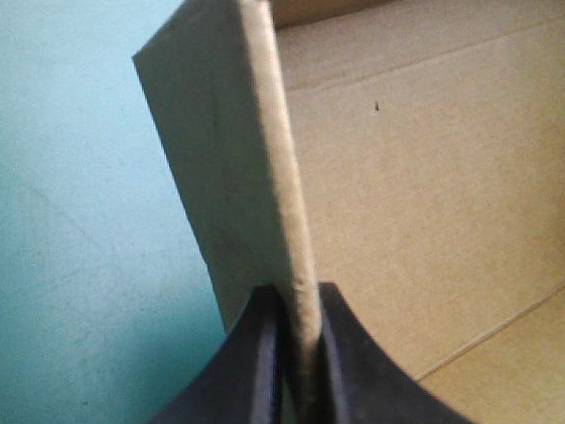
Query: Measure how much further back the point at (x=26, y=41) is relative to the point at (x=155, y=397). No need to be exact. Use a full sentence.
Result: From the camera, the point at (x=26, y=41) is more distant than the point at (x=155, y=397) by 8 cm.
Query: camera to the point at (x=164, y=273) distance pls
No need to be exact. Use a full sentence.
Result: Relative to the camera, the point at (x=164, y=273) sits at a depth of 42 cm.
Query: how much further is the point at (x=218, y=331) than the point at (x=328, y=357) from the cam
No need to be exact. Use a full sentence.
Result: Measured from the camera, the point at (x=218, y=331) sits behind the point at (x=328, y=357) by 33 cm.
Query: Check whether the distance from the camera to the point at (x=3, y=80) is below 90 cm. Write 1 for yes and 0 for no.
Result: 1
